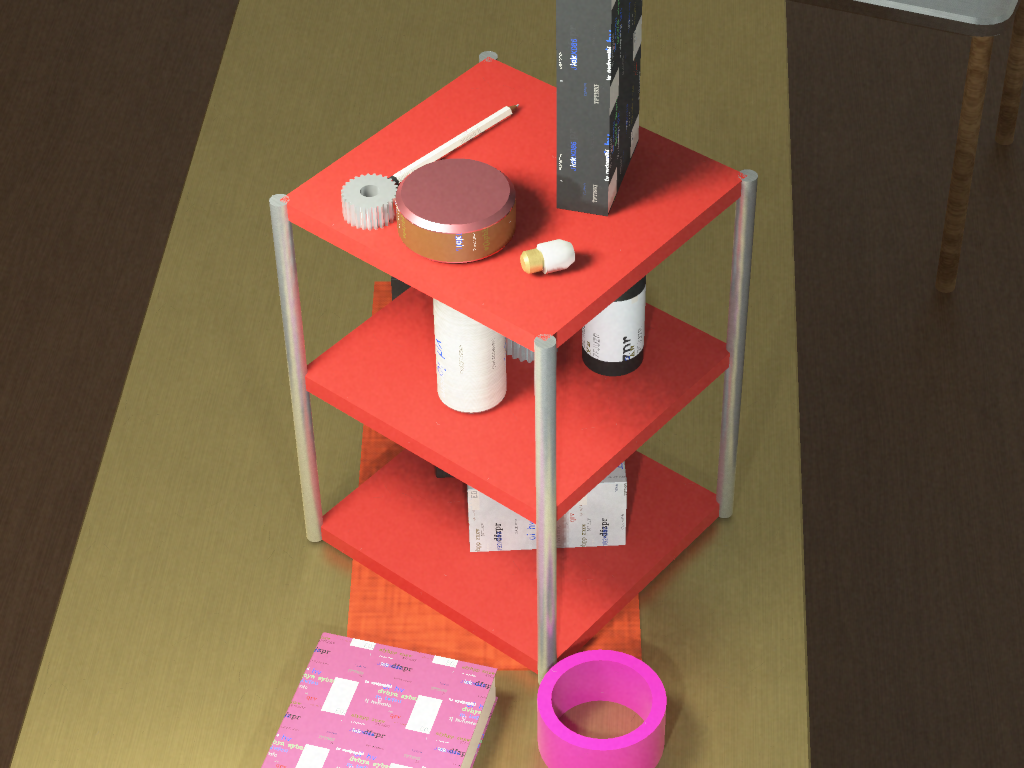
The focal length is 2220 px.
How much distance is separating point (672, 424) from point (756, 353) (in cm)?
12.3

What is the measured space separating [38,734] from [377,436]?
0.408 meters

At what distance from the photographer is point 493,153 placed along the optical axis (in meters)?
1.656

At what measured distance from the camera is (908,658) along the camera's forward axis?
267.1cm

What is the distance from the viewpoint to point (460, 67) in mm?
2366

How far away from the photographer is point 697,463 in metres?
1.916

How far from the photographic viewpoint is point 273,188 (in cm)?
221.4

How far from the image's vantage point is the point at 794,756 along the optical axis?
66.17 inches

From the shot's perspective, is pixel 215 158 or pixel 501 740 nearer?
pixel 501 740

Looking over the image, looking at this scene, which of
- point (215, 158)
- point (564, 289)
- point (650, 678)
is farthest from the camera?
point (215, 158)

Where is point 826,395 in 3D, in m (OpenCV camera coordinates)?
(0.428, 0.016, 3.017)

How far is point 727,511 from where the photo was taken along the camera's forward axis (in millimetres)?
1859

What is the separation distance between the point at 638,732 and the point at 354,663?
230mm

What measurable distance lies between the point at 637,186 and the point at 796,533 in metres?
0.383

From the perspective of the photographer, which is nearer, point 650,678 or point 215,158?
point 650,678

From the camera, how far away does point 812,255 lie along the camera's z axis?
10.630ft

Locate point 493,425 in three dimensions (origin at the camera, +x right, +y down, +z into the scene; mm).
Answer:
(-14, 32, 1683)
